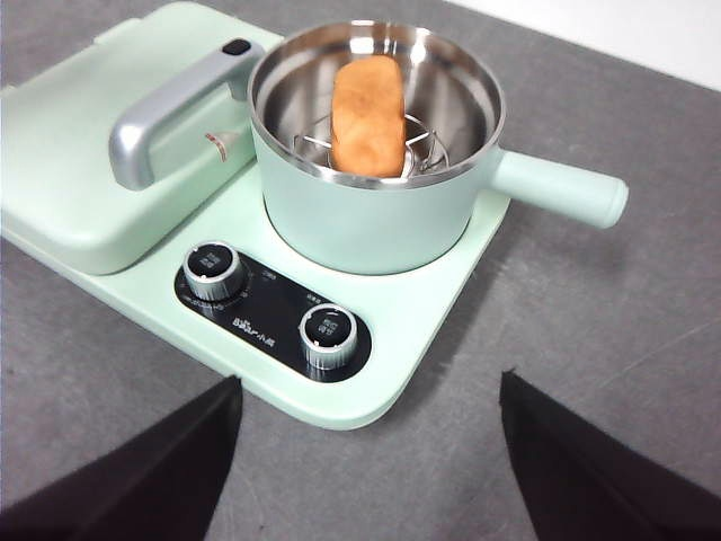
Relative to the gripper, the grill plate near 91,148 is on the left.
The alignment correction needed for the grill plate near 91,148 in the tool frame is 18.5 cm left and 2.4 cm up.
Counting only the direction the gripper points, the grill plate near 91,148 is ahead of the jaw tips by 24.2 cm.
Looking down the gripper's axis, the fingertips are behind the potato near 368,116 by 21.2 cm.
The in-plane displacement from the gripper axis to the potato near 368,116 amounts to 0.1 cm left and 4.7 cm up.
